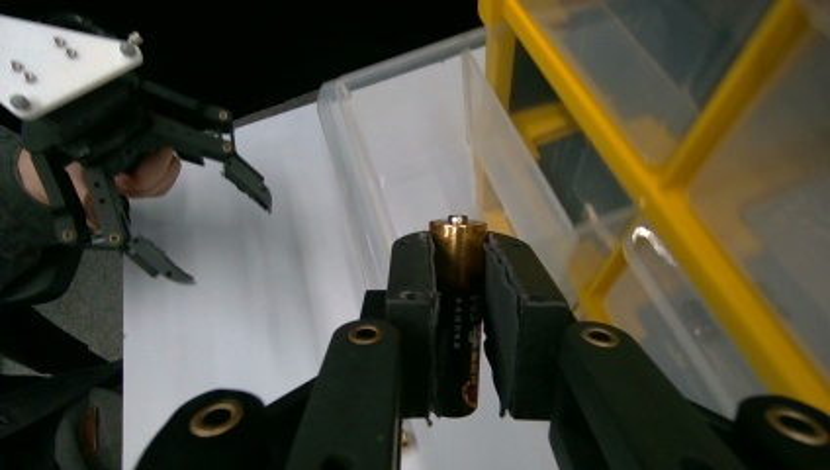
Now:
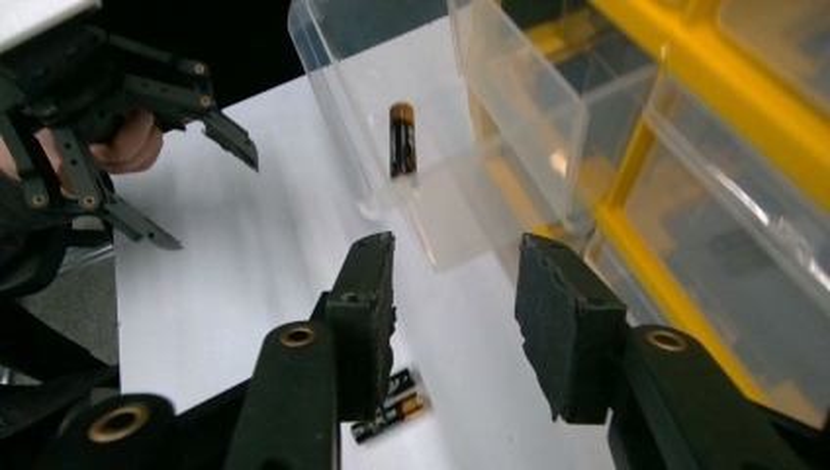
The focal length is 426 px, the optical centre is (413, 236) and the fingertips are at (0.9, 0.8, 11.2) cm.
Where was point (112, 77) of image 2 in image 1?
[142, 121]
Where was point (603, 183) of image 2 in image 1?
[587, 276]
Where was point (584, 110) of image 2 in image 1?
[575, 237]
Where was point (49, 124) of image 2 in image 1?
[81, 163]
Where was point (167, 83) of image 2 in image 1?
[192, 127]
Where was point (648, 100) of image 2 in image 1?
[627, 234]
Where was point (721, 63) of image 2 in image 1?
[685, 230]
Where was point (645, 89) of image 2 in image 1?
[624, 225]
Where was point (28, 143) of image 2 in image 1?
[60, 180]
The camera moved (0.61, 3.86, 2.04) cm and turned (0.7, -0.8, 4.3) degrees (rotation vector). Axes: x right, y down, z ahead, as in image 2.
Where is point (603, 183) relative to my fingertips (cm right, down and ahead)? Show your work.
Same point in image 1: (587, 276)
Lens distortion: small
With the camera's turn undone = (587, 276) rotated by (-0.7, 0.8, -4.3) degrees = (597, 268)
Parallax in y = 268 - 183 = 85 px
Pixels from centre = 268 - 236 = 32 px
Depth = (focal length × move down - pixels from centre × move ahead) / parallax = (426 × 3.86 - 32 × 2.04) / 85 = (1644.36 - 65.28) / 85 = 1579.08 / 85 = 18.6 cm
Right of the camera = (x - centre x) × depth / focal length = (603 - 413) × 18.6 / 426 = 8.3 cm
Down from the camera = (y - centre y) × depth / focal length = (183 - 236) × 18.6 / 426 = -2.3 cm
From the fingertips = (right, down, depth) - fingertips = (8.3, -2.3, 18.6) - (0.9, 0.8, 11.2) = (7.4, -3.1, 7.4) cm
If I closed now, would that point be between the fingertips? no
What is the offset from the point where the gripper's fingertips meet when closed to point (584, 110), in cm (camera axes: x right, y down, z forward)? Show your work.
Same point in image 1: (575, 237)
Lens distortion: small
With the camera's turn undone = (575, 237) rotated by (-0.7, 0.8, -4.3) degrees = (582, 230)
Parallax in y = 230 - 110 = 120 px
Pixels from centre = 230 - 236 = -6 px
Depth = (focal length × move down - pixels from centre × move ahead) / parallax = (426 × 3.86 - (-6) × 2.04) / 120 = (1644.36 - (-12.24)) / 120 = 1656.6 / 120 = 13.8 cm
Right of the camera = (x - centre x) × depth / focal length = (584 - 413) × 13.8 / 426 = 5.5 cm
Down from the camera = (y - centre y) × depth / focal length = (110 - 236) × 13.8 / 426 = -4.1 cm
From the fingertips = (right, down, depth) - fingertips = (5.5, -4.1, 13.8) - (0.9, 0.8, 11.2) = (4.6, -4.9, 2.6) cm
If I closed now, would that point be between the fingertips? no
